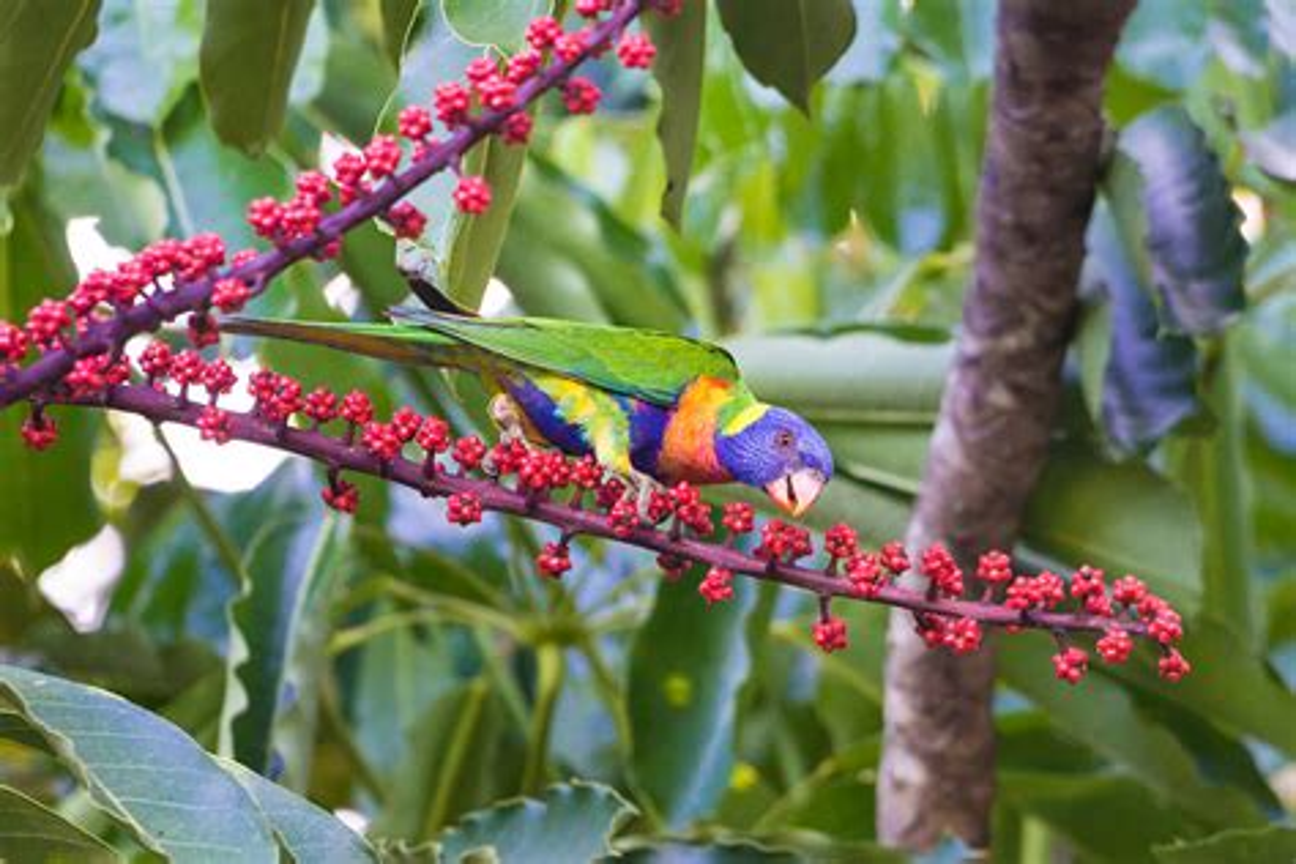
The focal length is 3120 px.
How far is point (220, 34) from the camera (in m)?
1.615
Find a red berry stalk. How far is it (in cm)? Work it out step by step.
Pixel: (616, 515)
Edges: (66, 384), (1182, 663)
Size in pixels = √((1182 − 66)² + (663 − 384)²) = 1150 px
Real size ≈ 48.3 cm
Depth = focal length × real size / size in pixels = 3120 × 48.3 / 1150 = 131.0 cm
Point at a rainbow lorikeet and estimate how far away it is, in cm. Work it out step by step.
Pixel: (600, 397)
Edges: (228, 321), (829, 463)
Size in pixels = √((829 − 228)² + (463 − 321)²) = 618 px
Real size ≈ 28.3 cm
Depth = focal length × real size / size in pixels = 3120 × 28.3 / 618 = 142.9 cm
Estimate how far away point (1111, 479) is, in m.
1.904
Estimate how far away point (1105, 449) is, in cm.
185.5
